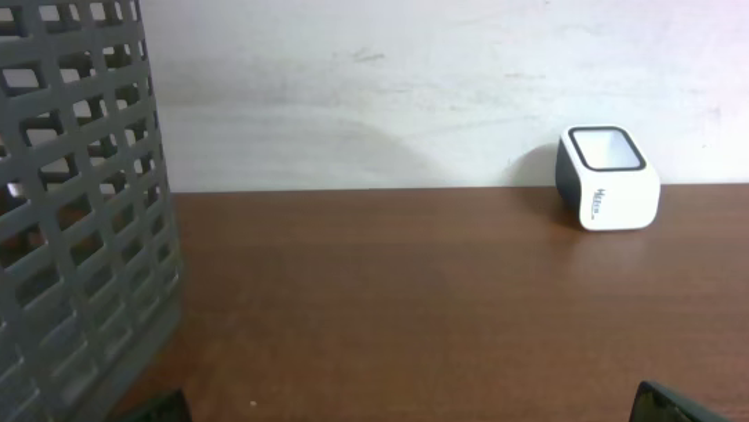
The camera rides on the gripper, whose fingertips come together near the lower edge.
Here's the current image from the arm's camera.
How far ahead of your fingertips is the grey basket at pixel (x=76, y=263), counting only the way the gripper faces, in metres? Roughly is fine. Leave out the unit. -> 0.15
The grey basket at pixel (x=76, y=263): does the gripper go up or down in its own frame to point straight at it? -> down
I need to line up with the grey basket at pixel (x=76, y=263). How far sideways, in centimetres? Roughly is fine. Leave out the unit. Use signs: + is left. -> +19
